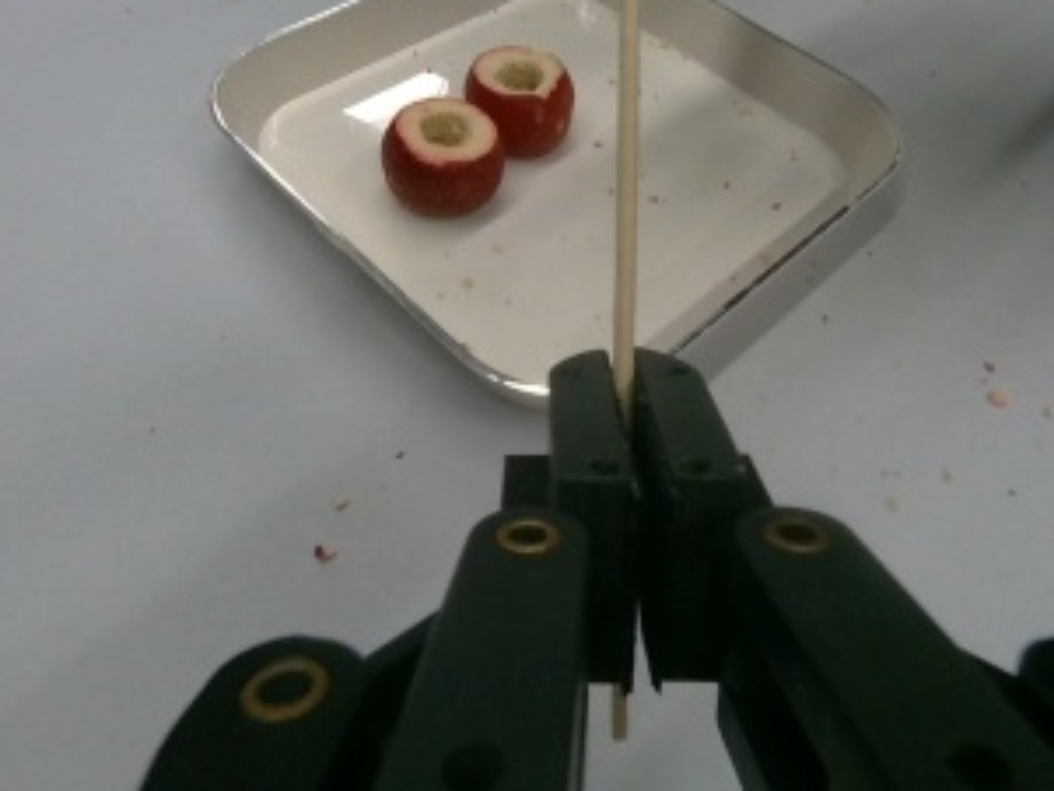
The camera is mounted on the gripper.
> Find the distance between the fruit slice at pixel (519, 89) and the tray at pixel (768, 152).
(a) 8 centimeters
(b) 30 centimeters
(c) 15 centimeters
(d) 4 centimeters
a
> Ignore everything else; how wide is the fruit slice at pixel (519, 89)? No need to be exact.
3 centimeters
